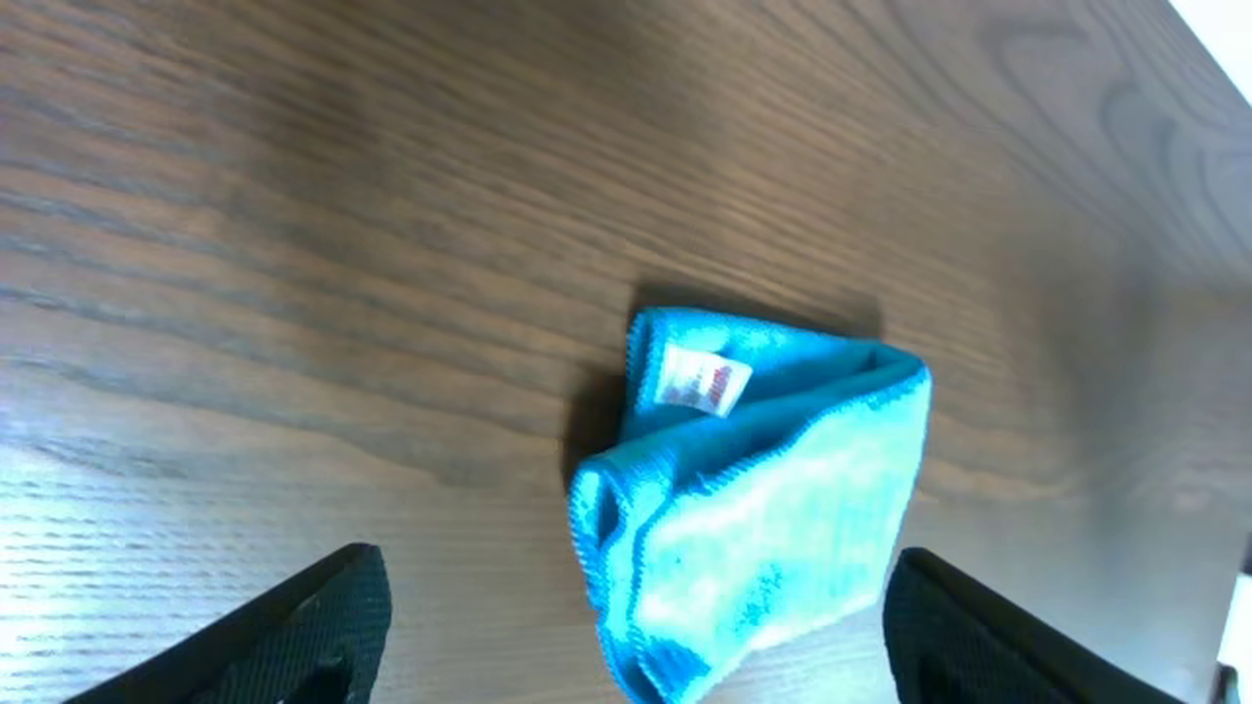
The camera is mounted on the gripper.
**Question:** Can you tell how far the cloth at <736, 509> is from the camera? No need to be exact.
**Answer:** 22 cm, roughly.

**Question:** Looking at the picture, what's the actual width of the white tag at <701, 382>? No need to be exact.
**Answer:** I'd estimate 2 cm.

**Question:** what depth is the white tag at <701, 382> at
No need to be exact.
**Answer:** Approximately 22 cm.

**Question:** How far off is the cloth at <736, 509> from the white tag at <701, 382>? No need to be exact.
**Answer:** Around 4 cm, point to point.

